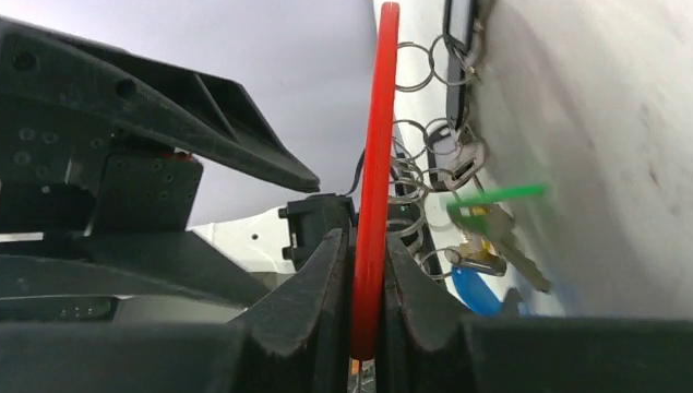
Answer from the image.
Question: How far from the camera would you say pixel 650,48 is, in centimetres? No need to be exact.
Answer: Approximately 8 cm.

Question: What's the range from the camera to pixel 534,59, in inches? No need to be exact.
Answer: Roughly 6 in.

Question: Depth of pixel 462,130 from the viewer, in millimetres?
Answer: It's roughly 235 mm from the lens.

